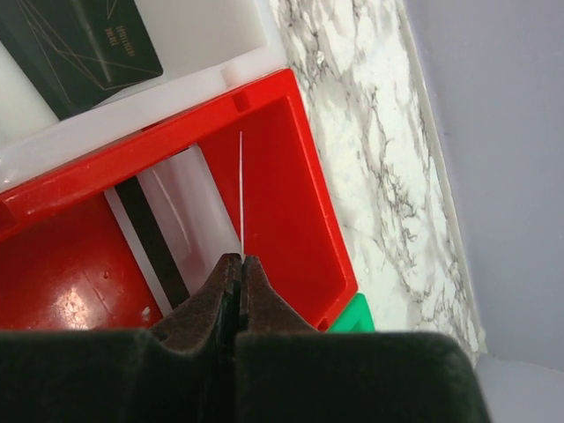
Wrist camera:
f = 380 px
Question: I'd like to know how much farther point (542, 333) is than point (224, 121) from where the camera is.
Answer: 0.419 metres

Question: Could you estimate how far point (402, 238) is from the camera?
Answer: 0.410 metres

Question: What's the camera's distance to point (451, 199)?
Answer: 0.506 metres

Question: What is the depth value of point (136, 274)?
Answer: 0.195 metres

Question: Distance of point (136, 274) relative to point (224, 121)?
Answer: 0.103 metres

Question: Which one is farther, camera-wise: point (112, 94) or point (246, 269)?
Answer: point (112, 94)

